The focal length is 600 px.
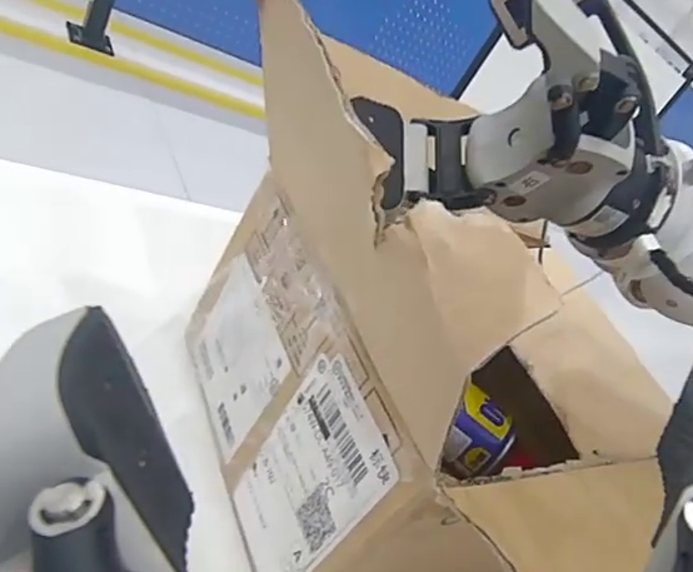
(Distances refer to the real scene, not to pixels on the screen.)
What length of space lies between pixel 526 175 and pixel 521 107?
31 millimetres

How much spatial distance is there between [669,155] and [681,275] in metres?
0.061

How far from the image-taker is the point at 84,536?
0.238 feet

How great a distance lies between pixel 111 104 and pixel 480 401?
1.816m

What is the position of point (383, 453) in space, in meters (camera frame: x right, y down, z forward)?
(0.017, 0.076, 0.266)

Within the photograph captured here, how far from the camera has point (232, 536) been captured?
0.359 metres

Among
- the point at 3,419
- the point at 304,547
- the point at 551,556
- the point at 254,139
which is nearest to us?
the point at 3,419

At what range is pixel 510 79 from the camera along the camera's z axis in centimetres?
292.3

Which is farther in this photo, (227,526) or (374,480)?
(227,526)

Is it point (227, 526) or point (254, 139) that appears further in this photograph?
point (254, 139)

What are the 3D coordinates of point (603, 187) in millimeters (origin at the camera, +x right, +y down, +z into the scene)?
(120, -46, 272)

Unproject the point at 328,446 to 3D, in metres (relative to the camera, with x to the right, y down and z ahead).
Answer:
(-0.009, 0.081, 0.299)

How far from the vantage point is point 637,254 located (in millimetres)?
301

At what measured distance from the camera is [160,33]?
7.486ft

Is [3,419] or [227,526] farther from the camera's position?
[227,526]

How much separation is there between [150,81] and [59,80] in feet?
1.197

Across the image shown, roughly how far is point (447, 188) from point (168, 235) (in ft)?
1.080

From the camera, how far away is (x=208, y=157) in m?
2.003

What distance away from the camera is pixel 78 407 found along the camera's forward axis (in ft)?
0.289

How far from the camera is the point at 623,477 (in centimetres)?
30.6

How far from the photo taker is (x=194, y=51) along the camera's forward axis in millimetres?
2371

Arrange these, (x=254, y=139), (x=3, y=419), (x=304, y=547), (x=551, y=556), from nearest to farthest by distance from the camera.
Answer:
(x=3, y=419) → (x=551, y=556) → (x=304, y=547) → (x=254, y=139)
